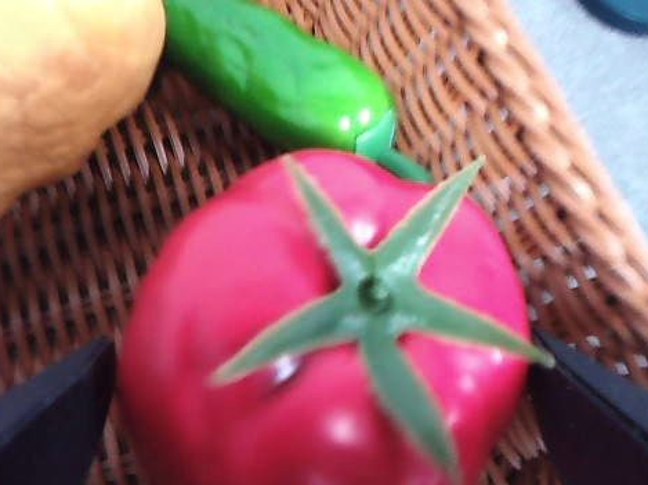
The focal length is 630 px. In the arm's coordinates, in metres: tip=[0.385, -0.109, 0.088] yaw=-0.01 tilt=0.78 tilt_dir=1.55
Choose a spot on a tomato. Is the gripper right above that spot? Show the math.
Tomato: pixel (321, 351)
Where the gripper would land: (327, 350)
Error right in the picture ≈ -0.001 m
Error up in the picture ≈ -0.005 m
Picture right, in the arm's axes = (cos(yaw), sin(yaw)) = (cos(-0.01), sin(-0.01)) = (1.000, -0.010)
Picture up, in the arm's axes = (-sin(yaw), cos(yaw)) = (0.010, 1.000)
Move = error right × picture right + error up × picture up = -0.001 × (1.000, -0.010) + (-0.005) × (0.010, 1.000) = (-0.001, -0.005) m
Goal = tip + move = (0.385, -0.109) + (-0.001, -0.005) = (0.384, -0.114) m
Distance to move = √((-0.001)² + (-0.005)²) = 0.005 m
Lined up (within 0.02 m)? 0.005 < 0.02, so yes
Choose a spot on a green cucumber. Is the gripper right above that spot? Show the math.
Green cucumber: pixel (243, 55)
Where the gripper would land: (327, 350)
Error right in the picture ≈ -0.022 m
Error up in the picture ≈ 0.085 m
Picture right, in the arm's axes = (cos(yaw), sin(yaw)) = (cos(-0.01), sin(-0.01)) = (1.000, -0.010)
Picture up, in the arm's axes = (-sin(yaw), cos(yaw)) = (0.010, 1.000)
Move = error right × picture right + error up × picture up = -0.022 × (1.000, -0.010) + 0.085 × (0.010, 1.000) = (-0.021, 0.085) m
Goal = tip + move = (0.385, -0.109) + (-0.021, 0.085) = (0.364, -0.024) m
Distance to move = √((-0.021)² + 0.085²) = 0.088 m
Lined up (within 0.02 m)? 0.088 ≥ 0.02, so no
